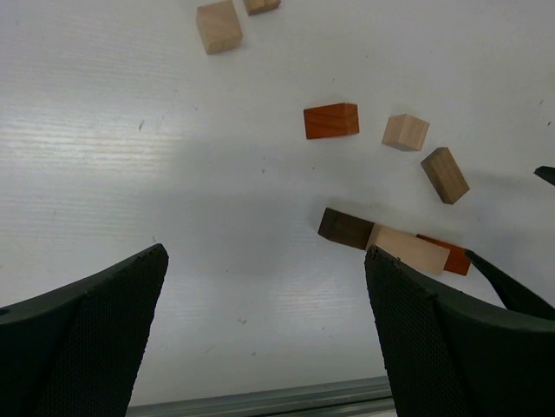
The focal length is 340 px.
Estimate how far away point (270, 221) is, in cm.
34.1
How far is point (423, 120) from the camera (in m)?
0.371
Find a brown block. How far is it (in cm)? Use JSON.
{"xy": [442, 169], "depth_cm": 37.0}
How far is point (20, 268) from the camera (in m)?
0.287
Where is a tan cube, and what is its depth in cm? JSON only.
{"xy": [218, 25], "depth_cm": 27.4}
